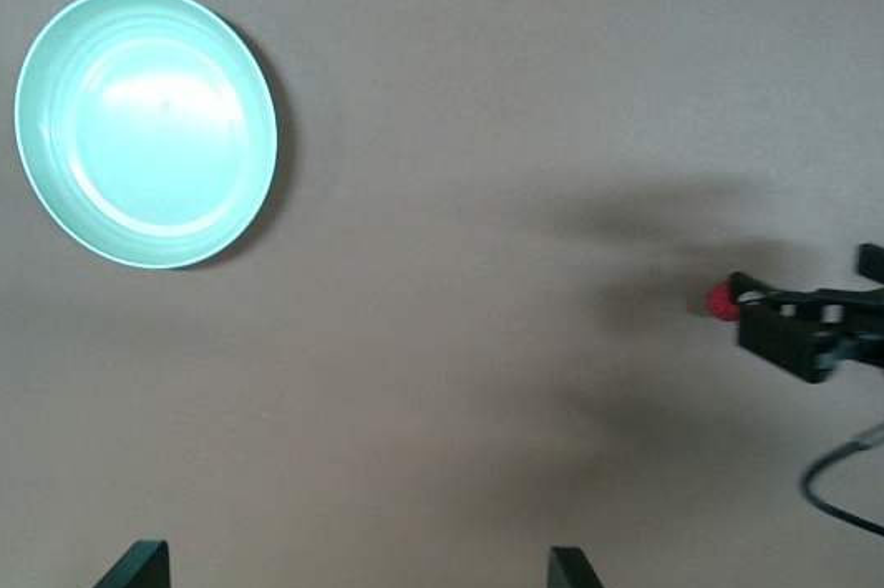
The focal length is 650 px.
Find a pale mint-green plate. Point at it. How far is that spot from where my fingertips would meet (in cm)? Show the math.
Where the fingertips would meet: at (359, 580), depth ~ 16.4 cm
Pale mint-green plate: at (146, 123), depth ~ 48.5 cm
Forward = object depth - fingertip depth = 48.5 - 16.4 = 32.1 cm
Right of the fingertips ~ -18.2 cm
Down from the fingertips ~ -22.5 cm
Distance = sqrt(forward**2 + right**2 + down**2) = sqrt(32.1**2 + (-18.2)**2 + (-22.5)**2) = 43.2 cm
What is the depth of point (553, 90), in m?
0.462
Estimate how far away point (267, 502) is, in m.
0.564
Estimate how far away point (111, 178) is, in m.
0.496
